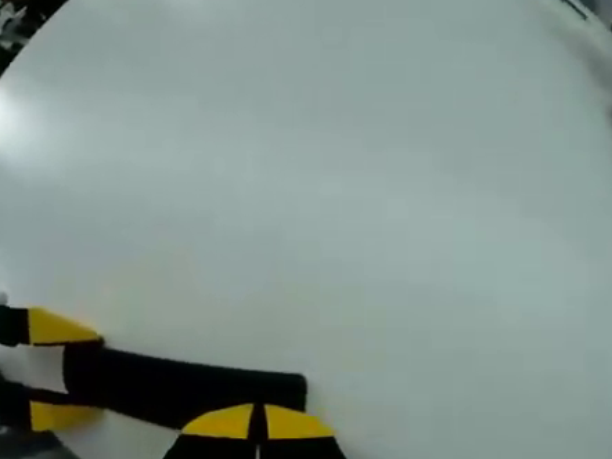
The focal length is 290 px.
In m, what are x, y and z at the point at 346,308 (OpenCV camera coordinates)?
(0.020, 0.038, 0.138)

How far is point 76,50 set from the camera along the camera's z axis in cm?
25.3

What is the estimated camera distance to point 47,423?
85mm

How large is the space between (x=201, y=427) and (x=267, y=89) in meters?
0.19

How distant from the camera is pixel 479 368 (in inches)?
4.85

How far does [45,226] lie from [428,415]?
0.30 m

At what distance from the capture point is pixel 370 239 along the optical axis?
14.7 centimetres

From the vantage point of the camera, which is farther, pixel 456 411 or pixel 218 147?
pixel 218 147

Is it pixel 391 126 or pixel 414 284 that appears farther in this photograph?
pixel 391 126

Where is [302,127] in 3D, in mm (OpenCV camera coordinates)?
(0, -61, 170)

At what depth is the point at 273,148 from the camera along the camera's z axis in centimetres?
16.7

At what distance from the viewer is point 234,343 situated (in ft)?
0.44

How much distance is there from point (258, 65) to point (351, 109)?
0.08 meters

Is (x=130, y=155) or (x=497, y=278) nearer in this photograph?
(x=497, y=278)

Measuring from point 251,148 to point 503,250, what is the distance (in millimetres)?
158

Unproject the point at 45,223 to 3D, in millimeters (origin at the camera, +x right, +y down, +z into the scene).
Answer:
(-208, -13, 168)

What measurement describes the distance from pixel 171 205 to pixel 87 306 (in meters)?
0.09

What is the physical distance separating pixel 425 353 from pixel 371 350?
0.03m

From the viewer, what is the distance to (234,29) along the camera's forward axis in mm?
210

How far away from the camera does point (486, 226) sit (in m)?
0.15

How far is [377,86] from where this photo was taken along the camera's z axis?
177 mm
